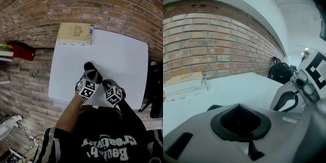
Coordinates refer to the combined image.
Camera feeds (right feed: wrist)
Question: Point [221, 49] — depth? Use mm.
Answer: Roughly 311 millimetres from the viewpoint.

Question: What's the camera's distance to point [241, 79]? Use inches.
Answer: The camera is 16 inches from point [241, 79].

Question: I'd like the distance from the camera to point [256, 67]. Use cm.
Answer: About 70 centimetres from the camera.

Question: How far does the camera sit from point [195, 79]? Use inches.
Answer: Around 6 inches.

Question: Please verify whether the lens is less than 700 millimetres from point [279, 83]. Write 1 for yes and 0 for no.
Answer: 1

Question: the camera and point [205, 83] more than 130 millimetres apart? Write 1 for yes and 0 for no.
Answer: 1

